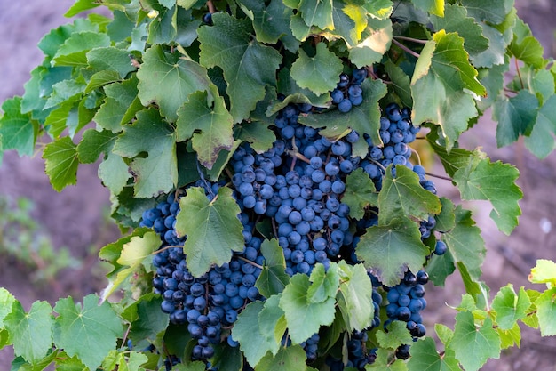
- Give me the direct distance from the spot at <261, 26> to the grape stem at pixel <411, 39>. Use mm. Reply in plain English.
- Straight-line distance, the spot at <261, 26> to the grape stem at pixel <411, 39>: 165 mm.
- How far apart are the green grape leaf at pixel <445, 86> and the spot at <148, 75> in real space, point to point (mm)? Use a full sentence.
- The vector from the green grape leaf at pixel <445, 86> to the spot at <148, 75> has a length of 312 mm.
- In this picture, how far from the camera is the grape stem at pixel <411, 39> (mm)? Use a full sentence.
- The estimated depth of the grape stem at pixel <411, 39> from the camera is 1061 mm.
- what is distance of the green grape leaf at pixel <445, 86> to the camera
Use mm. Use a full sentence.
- The camera is separated from the green grape leaf at pixel <445, 86> by 1049 mm.
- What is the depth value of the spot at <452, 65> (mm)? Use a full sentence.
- The z-distance from the camera to the spot at <452, 65> is 1039 mm.
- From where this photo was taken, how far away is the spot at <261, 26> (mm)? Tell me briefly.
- The scene depth at the spot at <261, 26> is 1023 mm.
